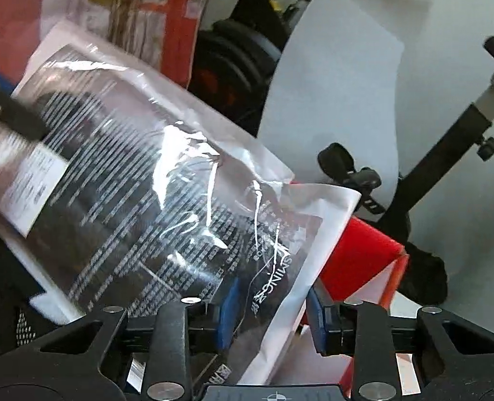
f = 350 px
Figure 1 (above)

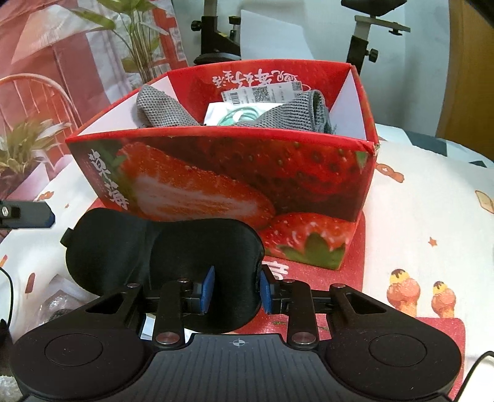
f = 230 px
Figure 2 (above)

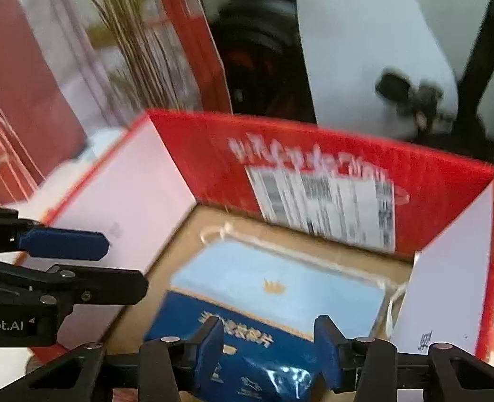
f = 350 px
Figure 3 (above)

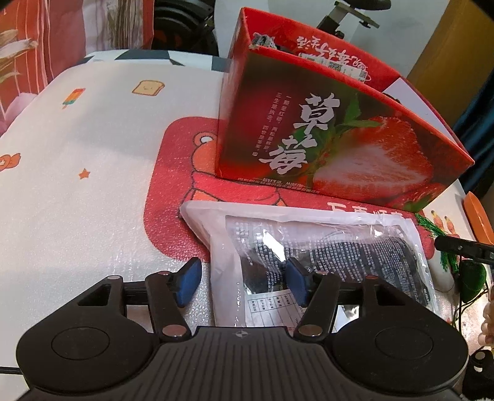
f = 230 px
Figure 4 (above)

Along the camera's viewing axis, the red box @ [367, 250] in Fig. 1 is 22 cm out.
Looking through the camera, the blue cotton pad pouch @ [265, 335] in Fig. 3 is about 23 cm away.
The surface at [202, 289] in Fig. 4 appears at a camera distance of 16 cm.
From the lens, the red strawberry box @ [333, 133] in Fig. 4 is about 17 cm away.
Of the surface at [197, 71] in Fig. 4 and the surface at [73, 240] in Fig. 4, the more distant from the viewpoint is the surface at [197, 71] in Fig. 4.
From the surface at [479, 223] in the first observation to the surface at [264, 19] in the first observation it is 86 cm.
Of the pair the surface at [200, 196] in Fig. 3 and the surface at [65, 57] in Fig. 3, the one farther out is the surface at [65, 57] in Fig. 3.
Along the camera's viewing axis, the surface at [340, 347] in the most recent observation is 5 cm out.
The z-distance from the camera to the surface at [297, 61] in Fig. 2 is 26 cm.
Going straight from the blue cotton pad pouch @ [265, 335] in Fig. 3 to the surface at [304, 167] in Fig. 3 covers 13 cm.
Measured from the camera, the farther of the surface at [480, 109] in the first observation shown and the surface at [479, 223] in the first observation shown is the surface at [479, 223] in the first observation shown.
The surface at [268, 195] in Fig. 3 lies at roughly 32 cm from the camera.
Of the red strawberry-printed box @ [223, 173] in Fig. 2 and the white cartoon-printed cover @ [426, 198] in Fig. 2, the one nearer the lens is the red strawberry-printed box.
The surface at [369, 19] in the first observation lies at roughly 80 cm from the camera.
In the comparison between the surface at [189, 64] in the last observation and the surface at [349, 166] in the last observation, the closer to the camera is the surface at [349, 166] in the last observation.
